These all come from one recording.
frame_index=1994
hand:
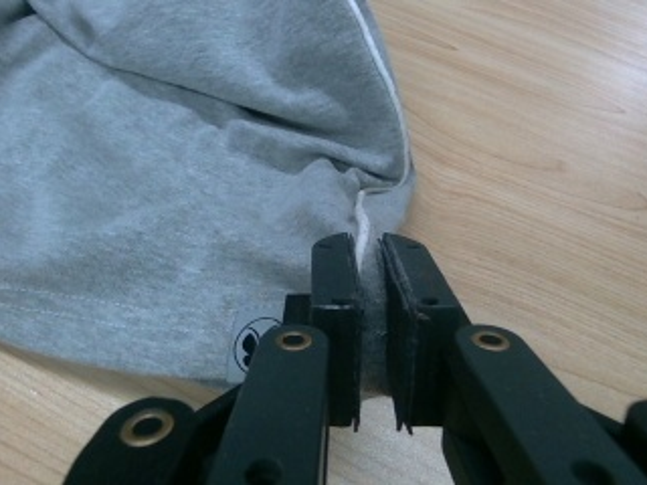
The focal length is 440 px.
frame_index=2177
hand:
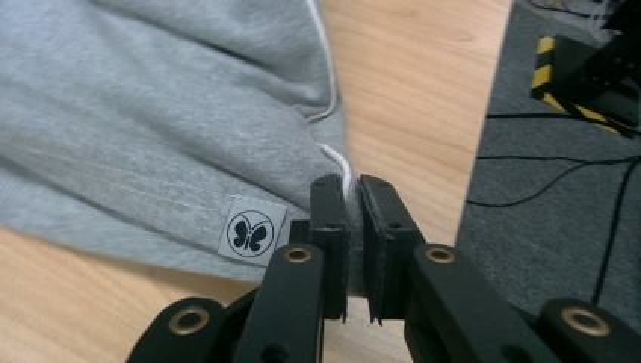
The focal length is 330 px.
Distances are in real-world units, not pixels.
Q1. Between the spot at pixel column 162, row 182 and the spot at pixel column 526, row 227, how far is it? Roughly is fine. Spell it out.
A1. Nine hundred eighty-five millimetres.

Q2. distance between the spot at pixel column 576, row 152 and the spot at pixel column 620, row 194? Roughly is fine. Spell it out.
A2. One hundred sixty-six millimetres.

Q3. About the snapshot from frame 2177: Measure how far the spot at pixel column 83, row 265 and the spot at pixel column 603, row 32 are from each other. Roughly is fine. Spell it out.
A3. One thousand seven hundred thirty-two millimetres.

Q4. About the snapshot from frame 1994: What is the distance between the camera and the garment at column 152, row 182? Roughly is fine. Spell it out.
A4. One hundred seventy-six millimetres.

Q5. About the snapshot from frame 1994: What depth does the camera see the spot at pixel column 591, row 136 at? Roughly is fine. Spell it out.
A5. Two hundred twenty-six millimetres.

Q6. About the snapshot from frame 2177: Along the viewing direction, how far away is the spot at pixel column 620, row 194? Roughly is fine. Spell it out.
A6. Nine hundred sixty-four millimetres.

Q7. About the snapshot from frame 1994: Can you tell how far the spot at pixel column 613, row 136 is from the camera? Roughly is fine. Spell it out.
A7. Two hundred twenty-eight millimetres.

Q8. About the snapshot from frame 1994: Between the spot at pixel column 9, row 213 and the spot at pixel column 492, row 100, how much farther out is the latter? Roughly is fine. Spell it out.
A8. Seventy-one millimetres.

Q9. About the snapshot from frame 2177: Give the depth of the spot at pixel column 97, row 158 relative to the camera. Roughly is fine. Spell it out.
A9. One hundred forty-three millimetres.

